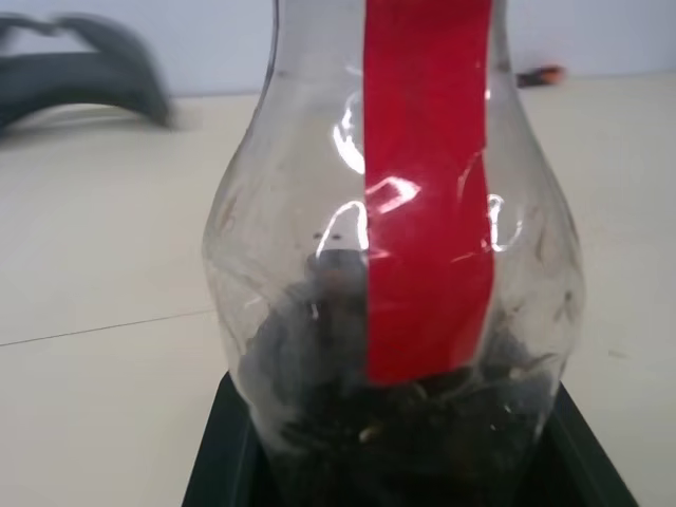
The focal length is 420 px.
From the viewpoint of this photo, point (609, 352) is 205 millimeters away.
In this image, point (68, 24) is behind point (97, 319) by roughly 140 millimeters.
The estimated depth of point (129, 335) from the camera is 210 millimeters.
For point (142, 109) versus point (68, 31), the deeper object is point (142, 109).
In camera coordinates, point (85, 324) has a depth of 215 millimeters.
